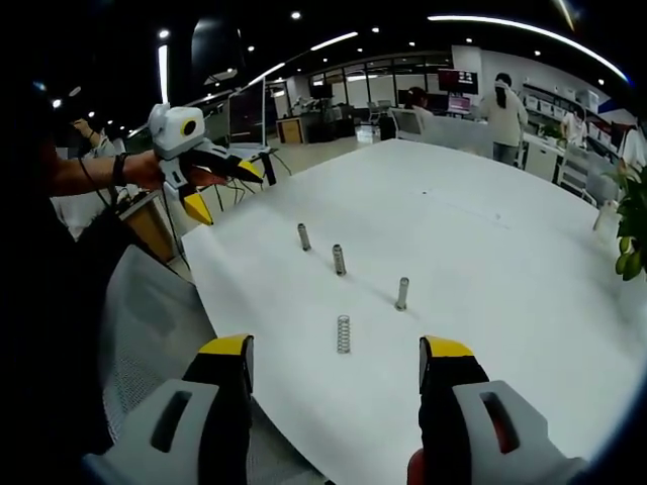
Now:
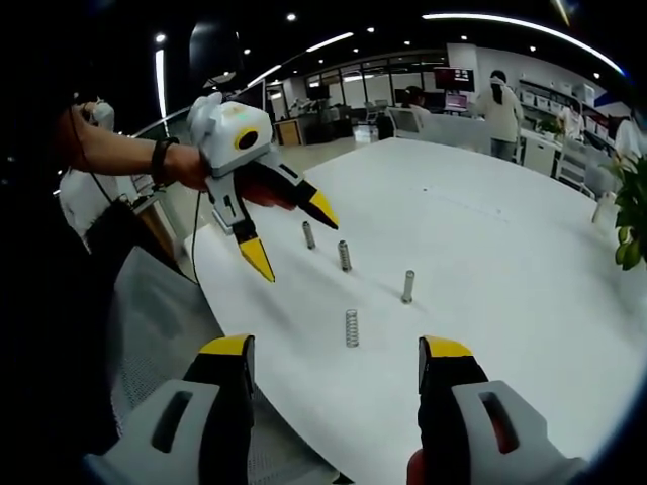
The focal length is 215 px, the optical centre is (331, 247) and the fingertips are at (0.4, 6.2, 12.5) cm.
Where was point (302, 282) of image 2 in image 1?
[296, 284]
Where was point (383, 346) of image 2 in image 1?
[377, 351]
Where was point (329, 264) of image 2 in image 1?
[323, 267]
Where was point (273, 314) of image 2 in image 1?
[266, 316]
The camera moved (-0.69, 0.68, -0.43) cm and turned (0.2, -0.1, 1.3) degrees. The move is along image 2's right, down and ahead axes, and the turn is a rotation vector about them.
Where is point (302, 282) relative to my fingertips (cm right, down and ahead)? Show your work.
Match in image 1: (296, 284)
Lens distortion: small
Without the rotation = (296, 284) rotated by (-0.2, 0.1, -1.3) degrees = (297, 286)
Shift in x = 297 - 302 = -5 px, too small to triangulate
Depth by eye ≈ 35.6 cm
Right of the camera ≈ -4.9 cm
Down from the camera ≈ 6.0 cm
Offset = (right, down, depth) - fingertips = (-4.9, 6.0, 35.6) - (0.4, 6.2, 12.5) = (-5.3, -0.2, 23.1) cm
Would the fingertips close on that exact spot? no
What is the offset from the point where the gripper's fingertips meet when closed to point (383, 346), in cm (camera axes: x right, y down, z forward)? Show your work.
Match in image 1: (377, 351)
Lens distortion: small
Without the rotation = (377, 351) rotated by (-0.2, 0.1, -1.3) degrees = (380, 351)
Shift in y = 351 - 346 = 5 px, too small to triangulate
Depth by eye ≈ 24.5 cm
Right of the camera ≈ 6.5 cm
Down from the camera ≈ 12.5 cm
Offset = (right, down, depth) - fingertips = (6.5, 12.5, 24.5) - (0.4, 6.2, 12.5) = (6.1, 6.3, 12.0) cm
Would the fingertips close on that exact spot? no
